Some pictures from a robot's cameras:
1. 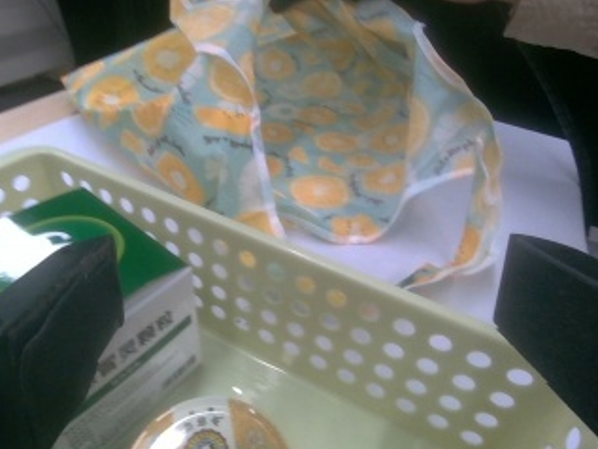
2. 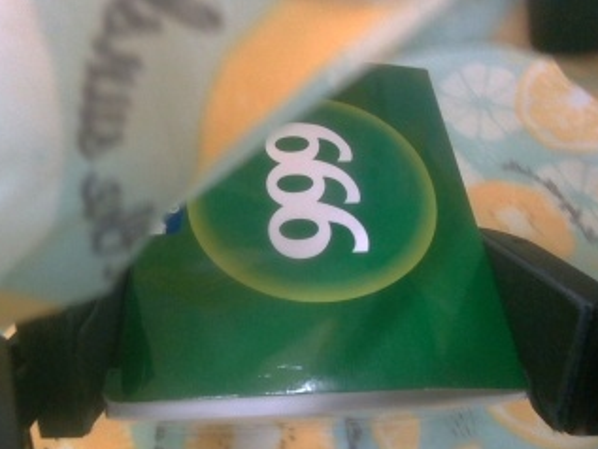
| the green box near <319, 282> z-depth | 78 millimetres |
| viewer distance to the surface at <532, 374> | 75 millimetres |
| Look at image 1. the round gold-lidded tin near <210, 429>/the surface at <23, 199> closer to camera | the round gold-lidded tin near <210, 429> |
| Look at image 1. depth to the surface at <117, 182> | 204 millimetres |
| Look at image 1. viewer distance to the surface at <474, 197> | 291 millimetres |
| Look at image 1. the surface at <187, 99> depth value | 275 millimetres |
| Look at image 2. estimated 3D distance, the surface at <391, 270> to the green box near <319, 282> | 14 millimetres |
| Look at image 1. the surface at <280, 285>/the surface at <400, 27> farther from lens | the surface at <400, 27> |
